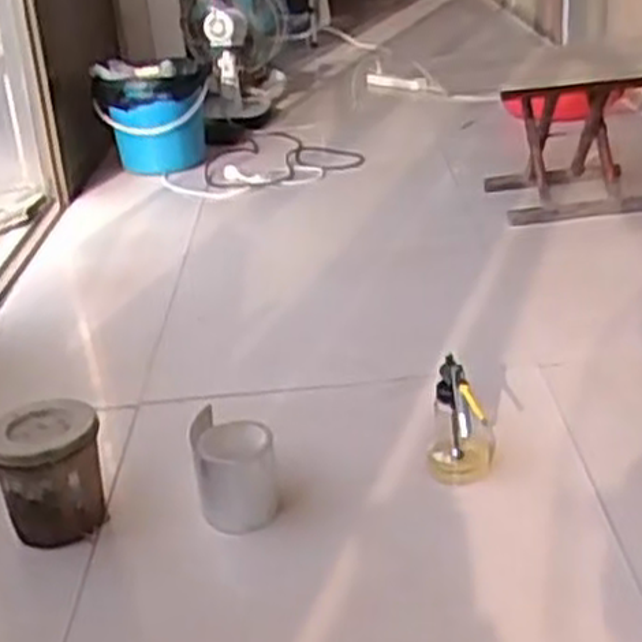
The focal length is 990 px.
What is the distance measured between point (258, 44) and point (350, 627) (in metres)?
2.107

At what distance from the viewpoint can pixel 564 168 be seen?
199.9cm

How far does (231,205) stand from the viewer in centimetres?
215.0

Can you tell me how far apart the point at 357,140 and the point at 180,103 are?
49.4 centimetres

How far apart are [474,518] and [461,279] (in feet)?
2.625

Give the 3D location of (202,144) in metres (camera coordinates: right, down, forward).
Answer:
(-0.288, -0.433, 2.430)

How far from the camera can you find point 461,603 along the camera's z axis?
1.018 metres

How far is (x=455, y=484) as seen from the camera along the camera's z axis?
3.917ft

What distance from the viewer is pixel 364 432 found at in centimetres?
146.4

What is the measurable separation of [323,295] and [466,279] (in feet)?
0.905

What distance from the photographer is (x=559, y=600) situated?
39.95 inches

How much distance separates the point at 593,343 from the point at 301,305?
568mm

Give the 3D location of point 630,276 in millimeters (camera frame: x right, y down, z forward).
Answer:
(517, -74, 1629)

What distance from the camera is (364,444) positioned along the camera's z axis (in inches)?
57.91

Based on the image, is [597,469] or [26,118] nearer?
[597,469]

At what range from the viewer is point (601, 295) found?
1587 millimetres

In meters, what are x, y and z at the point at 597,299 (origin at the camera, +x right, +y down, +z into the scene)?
(0.446, -0.034, 1.578)

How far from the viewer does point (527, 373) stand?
1417 millimetres

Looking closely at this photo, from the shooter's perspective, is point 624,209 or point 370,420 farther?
point 624,209

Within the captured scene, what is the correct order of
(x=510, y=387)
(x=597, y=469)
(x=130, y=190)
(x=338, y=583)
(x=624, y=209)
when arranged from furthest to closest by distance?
(x=130, y=190), (x=624, y=209), (x=510, y=387), (x=597, y=469), (x=338, y=583)

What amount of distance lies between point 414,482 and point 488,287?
0.504 m

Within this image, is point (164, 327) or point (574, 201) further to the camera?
point (574, 201)

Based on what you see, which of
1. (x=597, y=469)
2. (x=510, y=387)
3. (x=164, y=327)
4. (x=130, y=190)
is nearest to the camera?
(x=597, y=469)
